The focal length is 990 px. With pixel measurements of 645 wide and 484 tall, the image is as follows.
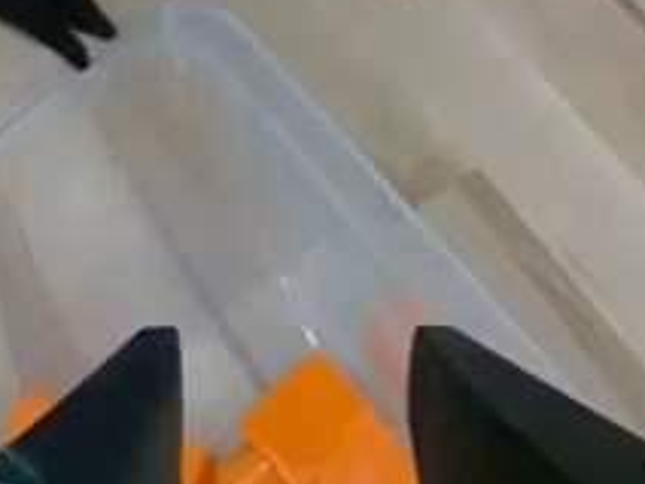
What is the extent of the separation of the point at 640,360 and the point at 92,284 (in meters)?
0.216

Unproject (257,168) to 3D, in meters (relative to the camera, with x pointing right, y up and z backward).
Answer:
(-0.029, 0.032, -0.422)

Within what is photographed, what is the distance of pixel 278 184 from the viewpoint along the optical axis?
41.7cm

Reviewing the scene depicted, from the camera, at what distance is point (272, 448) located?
1.107 feet

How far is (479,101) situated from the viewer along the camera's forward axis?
0.413 m

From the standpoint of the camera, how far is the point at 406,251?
1.290 feet

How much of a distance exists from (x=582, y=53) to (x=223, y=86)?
15.3cm

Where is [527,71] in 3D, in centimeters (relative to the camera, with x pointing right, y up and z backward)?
(8.3, 7.0, -41.5)

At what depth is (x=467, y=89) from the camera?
16.39 inches

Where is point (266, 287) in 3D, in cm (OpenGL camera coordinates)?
(-2.3, -1.8, -39.8)

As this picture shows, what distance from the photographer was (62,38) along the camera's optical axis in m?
0.258

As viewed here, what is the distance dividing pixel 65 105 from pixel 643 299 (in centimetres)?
26.5

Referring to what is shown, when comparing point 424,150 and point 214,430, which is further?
point 424,150

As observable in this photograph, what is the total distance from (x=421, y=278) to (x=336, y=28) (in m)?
0.127

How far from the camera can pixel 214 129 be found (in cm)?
43.4

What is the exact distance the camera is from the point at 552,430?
0.266 feet

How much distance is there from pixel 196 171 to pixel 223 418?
11.0 centimetres

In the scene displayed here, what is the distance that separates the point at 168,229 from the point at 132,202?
0.023 metres

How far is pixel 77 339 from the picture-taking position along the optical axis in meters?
0.406
